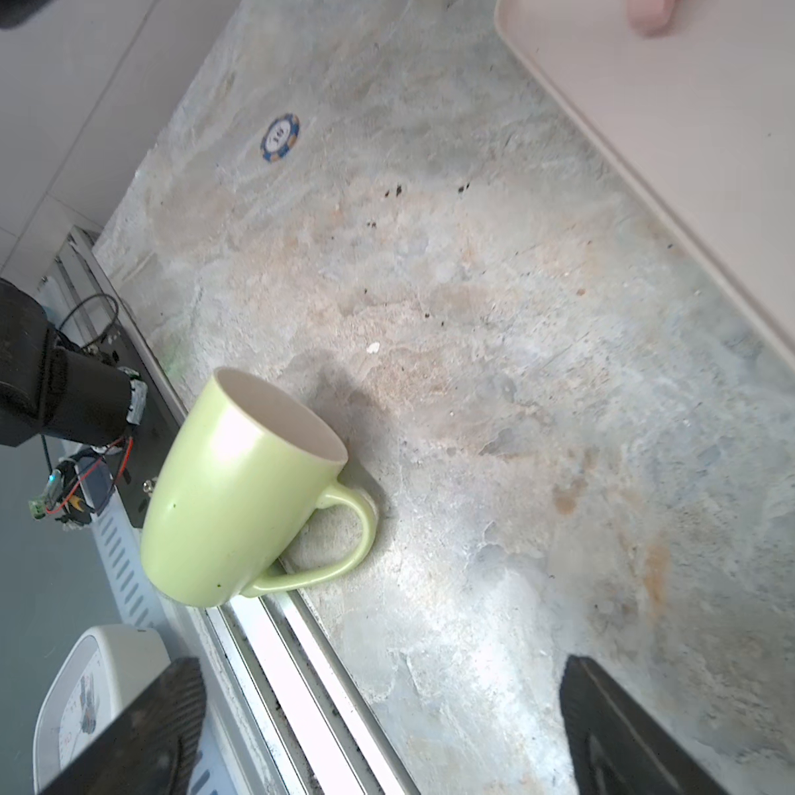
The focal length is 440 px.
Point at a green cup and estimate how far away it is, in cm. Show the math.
Pixel: (254, 465)
Edge pixels: (164, 463), (361, 561)
Size in the image = √((361 − 164)² + (561 − 463)²) = 220 px
Actual size ≈ 11.1 cm
Distance from the camera = focal length × actual size / size in the image = 440 × 11.1 / 220 = 22.2 cm
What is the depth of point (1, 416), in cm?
28.1
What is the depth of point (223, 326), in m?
0.358
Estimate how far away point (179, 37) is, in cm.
51.0
